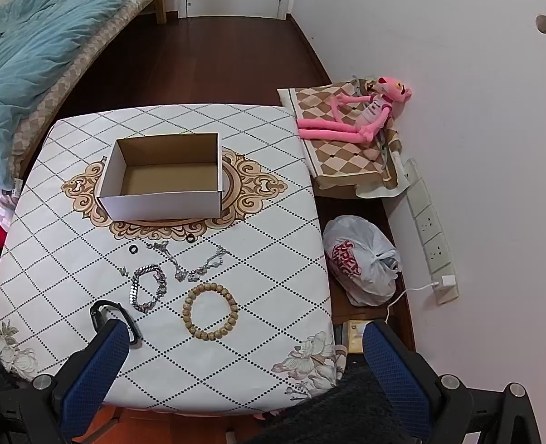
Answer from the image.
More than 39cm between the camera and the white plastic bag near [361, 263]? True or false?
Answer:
true
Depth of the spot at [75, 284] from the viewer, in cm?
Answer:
33.5cm
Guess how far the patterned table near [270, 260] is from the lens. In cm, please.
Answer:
40.9cm
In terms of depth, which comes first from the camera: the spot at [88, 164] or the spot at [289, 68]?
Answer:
the spot at [88, 164]
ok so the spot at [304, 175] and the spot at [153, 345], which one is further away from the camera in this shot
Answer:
the spot at [304, 175]
